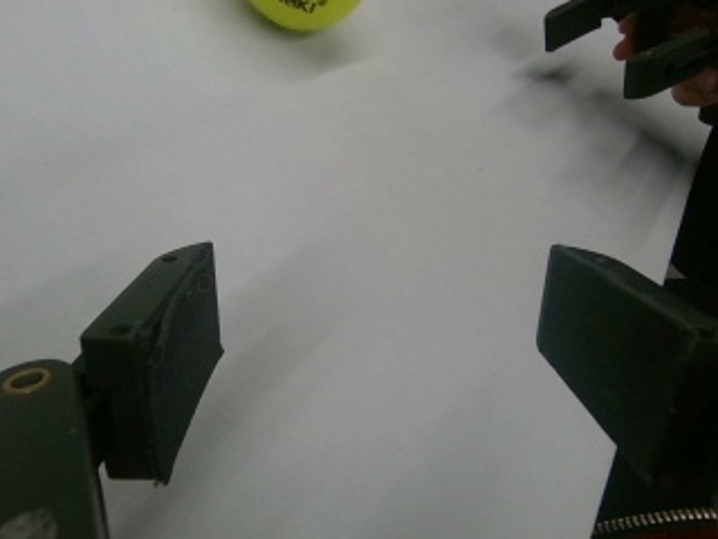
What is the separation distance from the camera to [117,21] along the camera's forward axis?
0.195 meters

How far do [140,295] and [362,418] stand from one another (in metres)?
0.095

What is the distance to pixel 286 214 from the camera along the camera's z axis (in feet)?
0.595

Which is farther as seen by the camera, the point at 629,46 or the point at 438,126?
the point at 629,46

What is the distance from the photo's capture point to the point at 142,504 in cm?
11.5

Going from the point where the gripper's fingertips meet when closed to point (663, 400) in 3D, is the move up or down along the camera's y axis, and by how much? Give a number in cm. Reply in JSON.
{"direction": "down", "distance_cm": 1.7}

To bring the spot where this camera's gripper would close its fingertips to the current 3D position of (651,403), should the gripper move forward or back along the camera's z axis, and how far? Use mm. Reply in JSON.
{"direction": "back", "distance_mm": 36}

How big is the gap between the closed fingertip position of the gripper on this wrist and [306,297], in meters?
0.059

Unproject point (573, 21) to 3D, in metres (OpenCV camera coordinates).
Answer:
(0.139, -0.161, 0.323)

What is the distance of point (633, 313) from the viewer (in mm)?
80

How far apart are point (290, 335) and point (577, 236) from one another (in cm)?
17.6

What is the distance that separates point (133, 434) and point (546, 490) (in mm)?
149

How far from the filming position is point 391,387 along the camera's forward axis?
6.42 inches

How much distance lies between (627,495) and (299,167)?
182 mm

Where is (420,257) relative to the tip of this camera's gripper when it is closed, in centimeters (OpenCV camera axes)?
(2.2, -0.7, 8.9)

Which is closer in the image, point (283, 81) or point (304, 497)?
point (304, 497)

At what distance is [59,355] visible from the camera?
122 mm

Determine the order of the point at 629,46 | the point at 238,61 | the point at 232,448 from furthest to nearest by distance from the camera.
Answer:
the point at 629,46 → the point at 238,61 → the point at 232,448

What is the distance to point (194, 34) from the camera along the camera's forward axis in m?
0.211

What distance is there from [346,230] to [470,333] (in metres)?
0.062

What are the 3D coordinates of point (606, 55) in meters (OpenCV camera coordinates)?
(0.207, -0.179, 0.418)

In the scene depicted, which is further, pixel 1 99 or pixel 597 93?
pixel 597 93

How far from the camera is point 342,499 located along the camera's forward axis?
0.137 m

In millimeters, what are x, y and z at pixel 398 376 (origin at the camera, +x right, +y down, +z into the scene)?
(13, 36, 166)

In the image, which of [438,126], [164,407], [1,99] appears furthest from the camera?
[438,126]

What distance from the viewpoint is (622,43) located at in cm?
34.3

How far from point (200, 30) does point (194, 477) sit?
18.8cm
